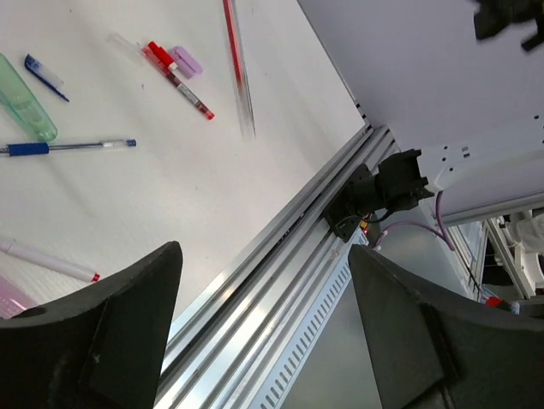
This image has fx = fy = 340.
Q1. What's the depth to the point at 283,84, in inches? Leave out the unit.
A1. 23.2

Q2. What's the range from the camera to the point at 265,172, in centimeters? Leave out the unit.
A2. 49.6

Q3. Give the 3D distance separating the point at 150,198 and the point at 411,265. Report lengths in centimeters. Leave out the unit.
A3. 59.3

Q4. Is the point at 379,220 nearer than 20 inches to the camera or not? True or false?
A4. False

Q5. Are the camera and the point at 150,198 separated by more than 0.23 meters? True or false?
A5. True

